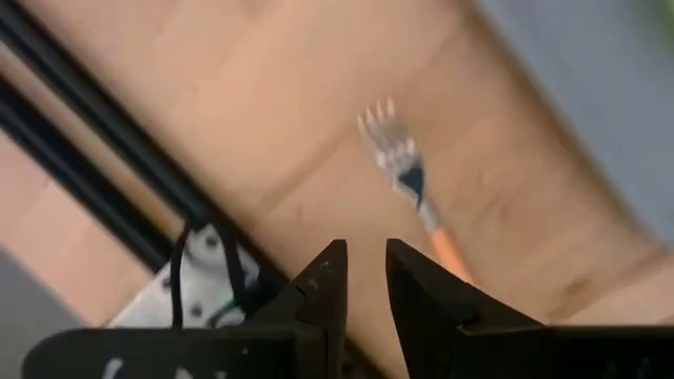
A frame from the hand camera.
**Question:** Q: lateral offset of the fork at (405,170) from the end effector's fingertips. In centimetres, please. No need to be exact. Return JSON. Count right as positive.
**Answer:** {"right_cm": 4}

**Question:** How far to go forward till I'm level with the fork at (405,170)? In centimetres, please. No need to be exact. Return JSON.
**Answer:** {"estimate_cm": 14}

